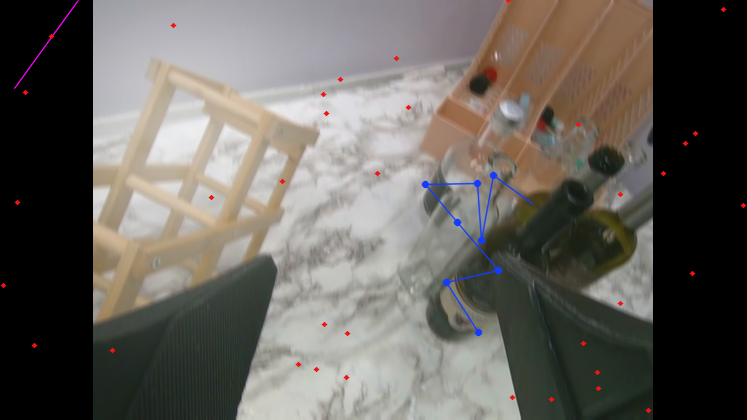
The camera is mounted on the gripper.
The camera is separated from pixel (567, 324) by 0.083 m.
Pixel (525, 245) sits 0.344 m from the camera.
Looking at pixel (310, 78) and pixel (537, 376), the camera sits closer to pixel (537, 376).
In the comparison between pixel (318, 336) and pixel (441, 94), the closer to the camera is pixel (318, 336).
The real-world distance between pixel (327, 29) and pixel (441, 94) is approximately 0.277 m.
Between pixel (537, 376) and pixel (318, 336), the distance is 0.409 m.
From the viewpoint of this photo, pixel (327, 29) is 0.676 m away.
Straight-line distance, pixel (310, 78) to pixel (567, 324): 0.737 m.
